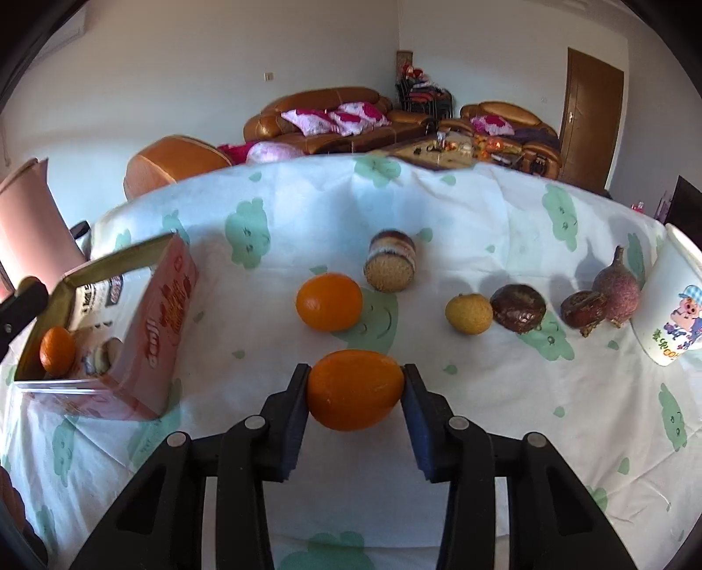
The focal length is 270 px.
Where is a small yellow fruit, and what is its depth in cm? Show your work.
Position in the image: (469, 313)
Edge pixels: (469, 294), (469, 334)
Size in the image = 334 - 294 = 40 px
True size ≈ 2.4 cm
Depth = focal length · true size / size in the image = 270 · 2.4 / 40 = 16.2 cm
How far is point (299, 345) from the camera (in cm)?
16.0
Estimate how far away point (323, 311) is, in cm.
15.1
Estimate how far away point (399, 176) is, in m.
0.200
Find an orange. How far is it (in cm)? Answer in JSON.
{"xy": [354, 388], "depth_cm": 9.6}
